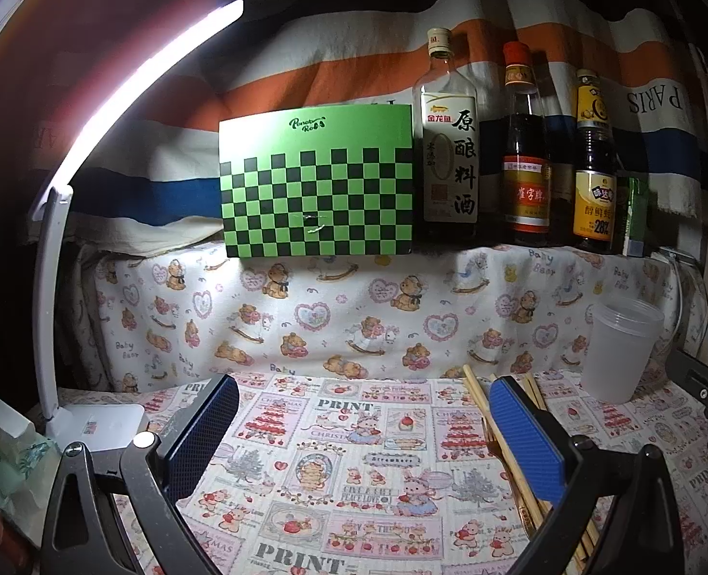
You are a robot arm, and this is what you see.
Query: what is distance of the spot at pixel (599, 155) to the camera
(in inches)
Result: 9.4
Query: Depth to the spot at pixel (258, 322), please. (in inches)
Result: 12.4
Query: Quick one: depth of the spot at pixel (496, 72)? (in inches)
Result: 10.2
Query: Taking depth into account, what's the distance between the spot at pixel (133, 200) and the spot at pixel (347, 107)? (in inches)
Result: 11.3
Query: How far into the scene is the spot at pixel (347, 107), counting from the camera? (in inches)
Result: 8.6
Query: For this image, determine the depth of the spot at pixel (133, 200). (in inches)
Result: 11.4
Query: From the spot at pixel (496, 72), how far is the spot at pixel (258, 322)? (in inches)
Result: 16.1
Query: What's the depth of the spot at pixel (376, 205) in this frame? (in inches)
Result: 9.7
